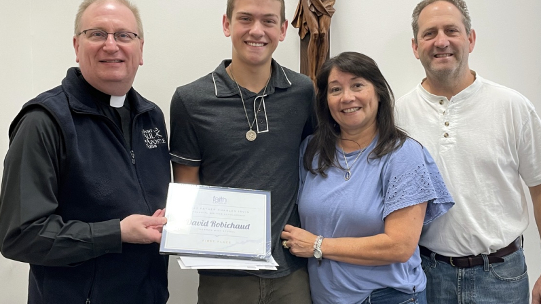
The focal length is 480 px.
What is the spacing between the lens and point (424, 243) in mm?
1746

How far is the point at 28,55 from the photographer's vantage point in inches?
88.2

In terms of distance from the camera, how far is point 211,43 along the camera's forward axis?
2238 millimetres

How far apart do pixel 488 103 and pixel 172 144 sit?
1.15 metres

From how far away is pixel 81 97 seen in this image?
1490 millimetres

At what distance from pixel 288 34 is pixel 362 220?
104 centimetres

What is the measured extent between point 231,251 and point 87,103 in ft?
2.06

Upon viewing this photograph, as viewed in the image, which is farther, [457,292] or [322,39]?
[322,39]

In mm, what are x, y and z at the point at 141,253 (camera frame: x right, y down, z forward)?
(-413, 327, 1546)

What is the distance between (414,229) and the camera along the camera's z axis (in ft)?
4.98

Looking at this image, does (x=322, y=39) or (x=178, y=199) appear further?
(x=322, y=39)

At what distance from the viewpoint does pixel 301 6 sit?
6.72ft

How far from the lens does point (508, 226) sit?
170 centimetres

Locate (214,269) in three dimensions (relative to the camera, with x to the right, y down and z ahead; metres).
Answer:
(-0.18, 0.38, 1.57)

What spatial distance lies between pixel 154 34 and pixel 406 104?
118cm

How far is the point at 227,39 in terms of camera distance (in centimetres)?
225

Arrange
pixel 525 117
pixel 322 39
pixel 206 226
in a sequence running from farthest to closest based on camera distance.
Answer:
pixel 322 39 > pixel 525 117 > pixel 206 226

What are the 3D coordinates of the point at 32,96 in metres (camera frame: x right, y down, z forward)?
(-1.09, -0.25, 2.26)

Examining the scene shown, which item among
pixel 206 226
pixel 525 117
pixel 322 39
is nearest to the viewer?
pixel 206 226

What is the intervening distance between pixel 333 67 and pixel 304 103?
177 millimetres

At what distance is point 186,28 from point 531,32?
1573 mm

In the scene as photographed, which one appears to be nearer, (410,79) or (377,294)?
(377,294)

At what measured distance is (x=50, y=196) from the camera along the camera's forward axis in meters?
1.38
